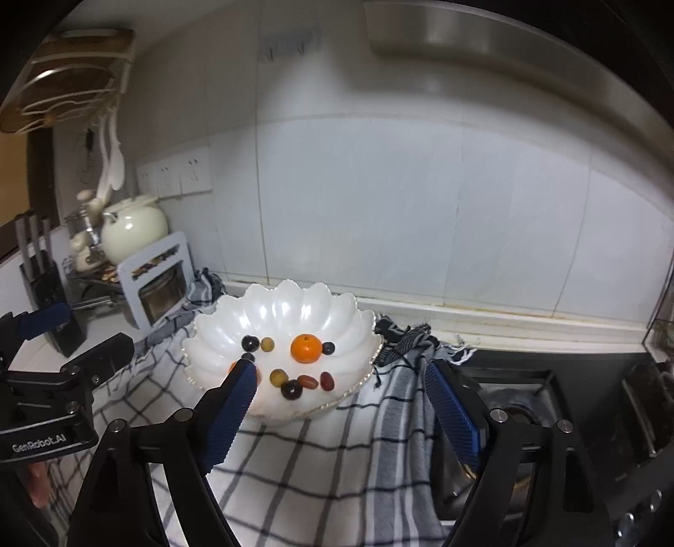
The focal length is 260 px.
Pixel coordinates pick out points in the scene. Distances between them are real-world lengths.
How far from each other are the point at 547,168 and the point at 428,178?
0.700 feet

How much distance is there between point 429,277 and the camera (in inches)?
16.99

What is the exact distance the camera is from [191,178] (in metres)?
0.428

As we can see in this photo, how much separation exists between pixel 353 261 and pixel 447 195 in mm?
195

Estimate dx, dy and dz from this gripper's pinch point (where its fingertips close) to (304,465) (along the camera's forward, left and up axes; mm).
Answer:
(111, 42, -162)

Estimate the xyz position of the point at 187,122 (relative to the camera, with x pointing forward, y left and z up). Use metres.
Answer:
(0.372, 0.308, 0.336)

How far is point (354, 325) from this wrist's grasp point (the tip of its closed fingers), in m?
0.283

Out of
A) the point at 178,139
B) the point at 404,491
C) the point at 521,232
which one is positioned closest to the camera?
the point at 404,491

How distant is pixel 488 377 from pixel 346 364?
0.672ft

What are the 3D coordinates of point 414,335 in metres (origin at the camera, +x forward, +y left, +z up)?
(0.385, -0.113, -0.071)

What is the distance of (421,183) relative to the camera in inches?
14.14

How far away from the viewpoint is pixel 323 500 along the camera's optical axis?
0.665 feet

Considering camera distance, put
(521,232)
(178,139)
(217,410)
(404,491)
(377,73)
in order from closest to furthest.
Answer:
(217,410) → (404,491) → (377,73) → (521,232) → (178,139)

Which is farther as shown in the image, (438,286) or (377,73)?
(438,286)

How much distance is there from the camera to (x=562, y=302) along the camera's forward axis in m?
0.382

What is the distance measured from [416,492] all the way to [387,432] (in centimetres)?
9.1

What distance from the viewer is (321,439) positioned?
273 mm

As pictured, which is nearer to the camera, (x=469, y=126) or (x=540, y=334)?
(x=469, y=126)

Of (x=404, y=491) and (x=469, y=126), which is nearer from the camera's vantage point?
(x=404, y=491)

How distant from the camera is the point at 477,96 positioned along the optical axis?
266 mm

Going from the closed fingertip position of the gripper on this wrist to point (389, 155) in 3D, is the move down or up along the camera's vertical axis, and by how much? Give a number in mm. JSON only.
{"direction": "up", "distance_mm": 237}

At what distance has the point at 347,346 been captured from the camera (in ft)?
1.305

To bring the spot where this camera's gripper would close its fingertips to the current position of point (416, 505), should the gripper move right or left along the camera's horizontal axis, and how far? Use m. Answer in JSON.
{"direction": "right", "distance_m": 0.069}

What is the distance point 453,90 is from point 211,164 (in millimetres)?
439

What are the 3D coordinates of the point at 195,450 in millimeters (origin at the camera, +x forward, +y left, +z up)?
(61, 46, -51)

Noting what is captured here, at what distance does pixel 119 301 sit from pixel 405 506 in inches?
22.73

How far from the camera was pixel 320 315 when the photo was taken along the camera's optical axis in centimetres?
45.3
